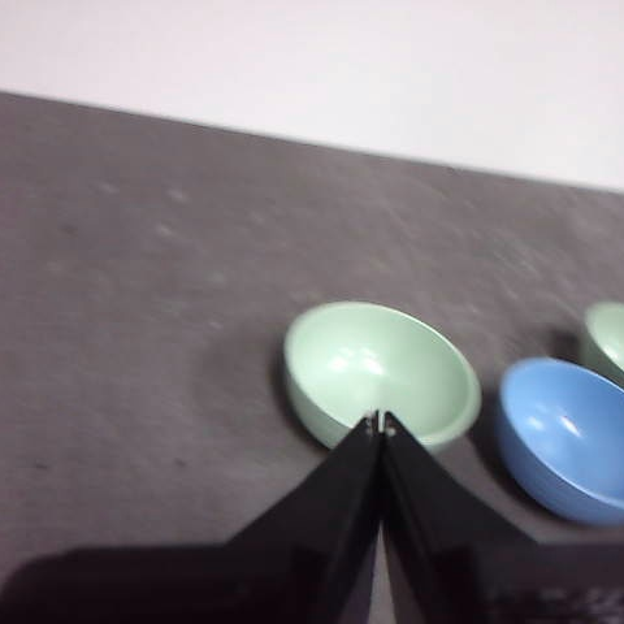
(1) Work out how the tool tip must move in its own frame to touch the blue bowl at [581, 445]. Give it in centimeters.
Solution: 16.4cm to the right, 19.6cm down, 29.6cm forward
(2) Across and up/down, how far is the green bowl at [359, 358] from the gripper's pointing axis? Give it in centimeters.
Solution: 1.5cm to the left, 12.3cm down
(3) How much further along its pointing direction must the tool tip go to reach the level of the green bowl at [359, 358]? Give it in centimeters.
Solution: approx. 30.5cm
